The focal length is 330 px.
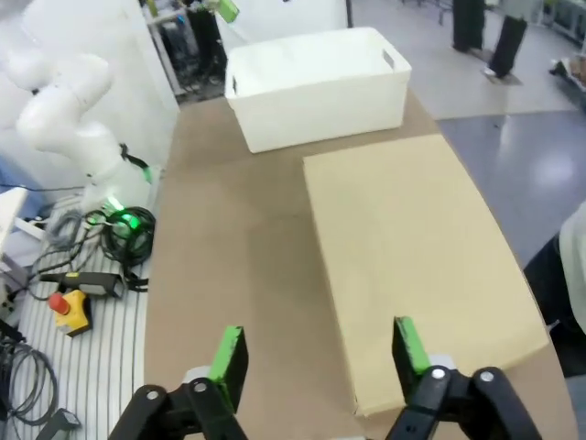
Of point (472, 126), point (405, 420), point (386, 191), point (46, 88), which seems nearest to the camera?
point (405, 420)

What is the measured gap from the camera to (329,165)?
44.2cm

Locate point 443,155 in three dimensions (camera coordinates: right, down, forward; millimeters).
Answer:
(213, -102, 425)

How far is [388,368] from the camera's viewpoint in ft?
0.92

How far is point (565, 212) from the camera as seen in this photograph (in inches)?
59.91

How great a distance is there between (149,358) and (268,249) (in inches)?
10.05

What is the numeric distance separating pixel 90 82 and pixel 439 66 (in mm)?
2897

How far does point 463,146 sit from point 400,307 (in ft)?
6.71

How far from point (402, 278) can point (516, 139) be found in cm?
229.3

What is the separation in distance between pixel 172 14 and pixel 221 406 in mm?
3063

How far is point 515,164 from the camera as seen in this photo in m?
1.80

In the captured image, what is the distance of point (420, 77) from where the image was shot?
2.45 metres

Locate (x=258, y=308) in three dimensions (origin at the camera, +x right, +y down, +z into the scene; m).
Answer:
(-0.048, 0.116, 0.470)

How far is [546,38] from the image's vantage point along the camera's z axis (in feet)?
9.42

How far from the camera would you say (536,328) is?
26.6 cm

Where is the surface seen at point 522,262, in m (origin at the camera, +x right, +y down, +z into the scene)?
(1.187, 0.176, 1.414)

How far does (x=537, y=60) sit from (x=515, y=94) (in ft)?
3.46

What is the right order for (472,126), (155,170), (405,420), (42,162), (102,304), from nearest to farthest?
1. (405,420)
2. (102,304)
3. (155,170)
4. (42,162)
5. (472,126)

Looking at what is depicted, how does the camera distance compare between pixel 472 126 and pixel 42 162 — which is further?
pixel 472 126

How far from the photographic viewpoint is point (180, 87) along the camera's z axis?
3205 millimetres

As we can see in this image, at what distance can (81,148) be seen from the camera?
0.60 meters

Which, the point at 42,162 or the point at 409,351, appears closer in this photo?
the point at 409,351

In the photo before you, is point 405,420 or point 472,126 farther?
point 472,126
